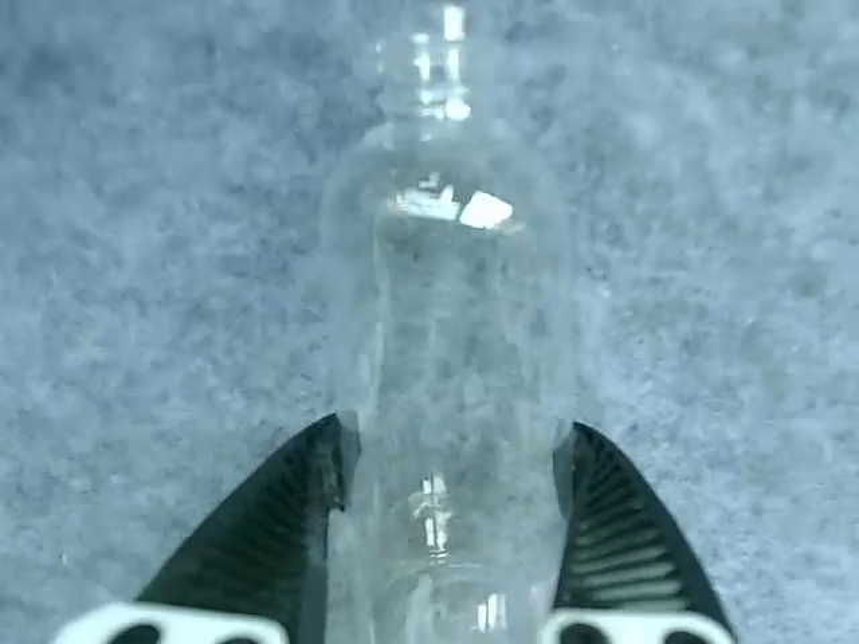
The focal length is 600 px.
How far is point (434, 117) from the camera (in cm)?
11.2
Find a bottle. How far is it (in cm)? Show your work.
Position in the image: (448, 242)
Endpoints: (333, 322), (568, 322)
Span in the image = 568 - 333 = 235 px
Actual span ≈ 4.9 cm
Distance from the camera = focal length · actual span / span in the image = 600 · 4.9 / 235 = 12.5 cm
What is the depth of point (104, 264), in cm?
12.0
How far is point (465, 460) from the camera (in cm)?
12.8
